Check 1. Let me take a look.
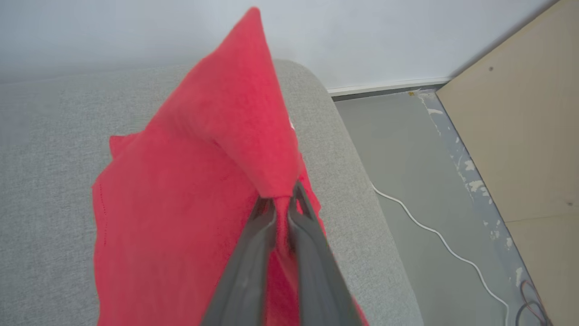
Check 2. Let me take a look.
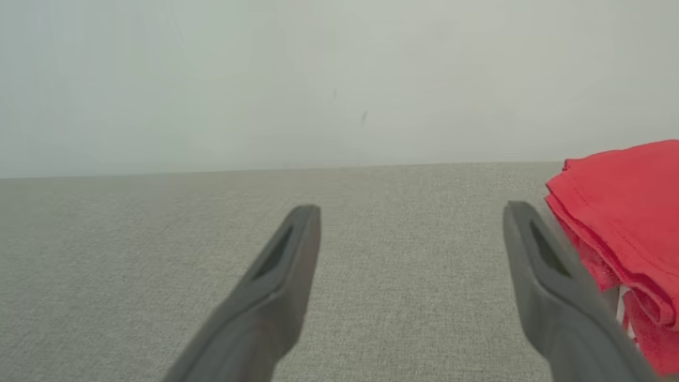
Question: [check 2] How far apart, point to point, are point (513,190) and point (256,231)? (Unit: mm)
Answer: 211mm

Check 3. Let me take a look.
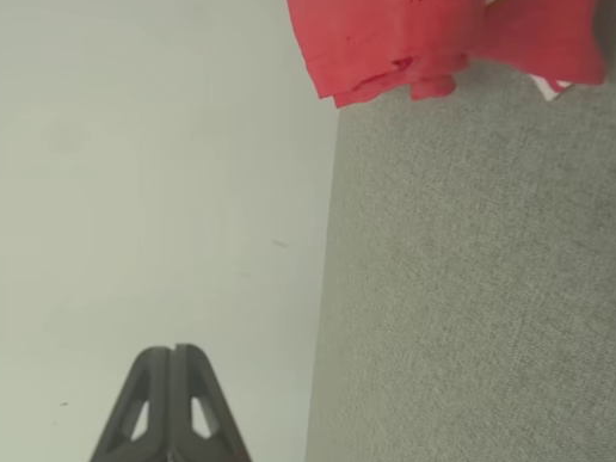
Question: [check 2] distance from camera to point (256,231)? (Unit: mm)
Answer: 372mm

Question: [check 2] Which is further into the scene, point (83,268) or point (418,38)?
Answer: Point (418,38)

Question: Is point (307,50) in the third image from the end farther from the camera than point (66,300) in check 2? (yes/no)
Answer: Yes

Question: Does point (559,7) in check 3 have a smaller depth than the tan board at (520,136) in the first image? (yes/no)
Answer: Yes

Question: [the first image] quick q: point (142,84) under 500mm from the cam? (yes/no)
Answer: Yes

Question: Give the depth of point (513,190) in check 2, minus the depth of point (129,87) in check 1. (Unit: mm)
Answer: 114mm

